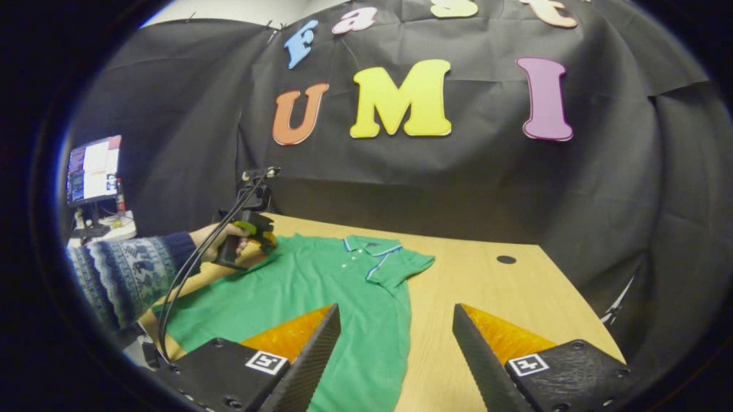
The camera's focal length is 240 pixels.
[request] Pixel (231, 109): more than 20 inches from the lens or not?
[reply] Yes
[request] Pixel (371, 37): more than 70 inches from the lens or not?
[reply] No
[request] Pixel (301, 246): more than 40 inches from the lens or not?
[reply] No
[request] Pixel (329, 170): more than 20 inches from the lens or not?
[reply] Yes
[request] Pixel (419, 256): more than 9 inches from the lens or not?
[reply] Yes
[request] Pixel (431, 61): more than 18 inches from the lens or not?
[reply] Yes
